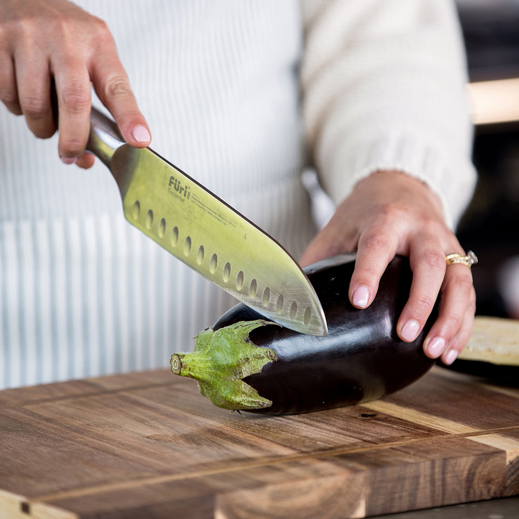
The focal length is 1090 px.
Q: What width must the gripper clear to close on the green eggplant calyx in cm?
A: roughly 6.7 cm
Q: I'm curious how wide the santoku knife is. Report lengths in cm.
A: My estimate is 4.6 cm.
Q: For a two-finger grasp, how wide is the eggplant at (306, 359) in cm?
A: I'd put it at 8.7 cm.
